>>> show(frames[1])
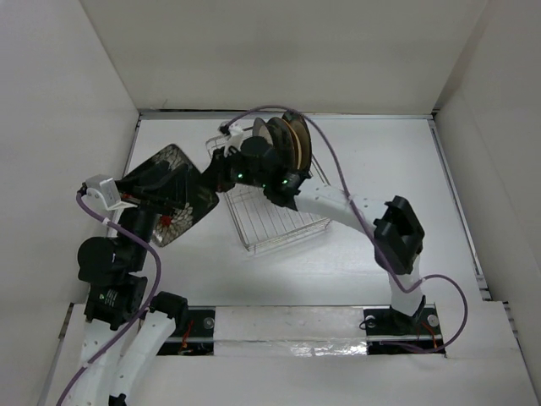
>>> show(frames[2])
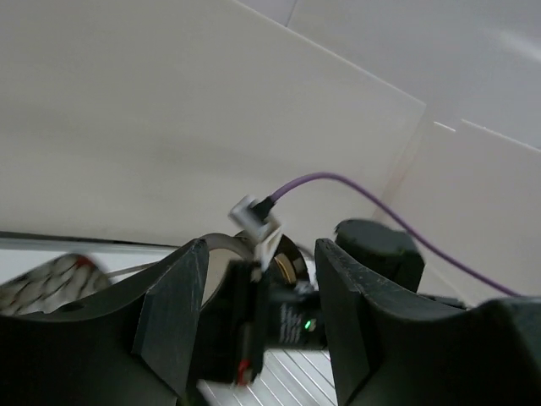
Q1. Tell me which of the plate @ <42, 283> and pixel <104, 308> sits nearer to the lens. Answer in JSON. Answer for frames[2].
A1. {"estimate": "pixel <104, 308>"}

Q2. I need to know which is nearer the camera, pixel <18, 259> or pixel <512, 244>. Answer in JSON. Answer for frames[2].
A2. {"estimate": "pixel <18, 259>"}

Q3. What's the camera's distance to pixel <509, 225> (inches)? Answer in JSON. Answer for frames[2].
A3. {"estimate_in": 30.9}

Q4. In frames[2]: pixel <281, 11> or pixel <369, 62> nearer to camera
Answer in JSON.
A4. {"estimate": "pixel <281, 11>"}

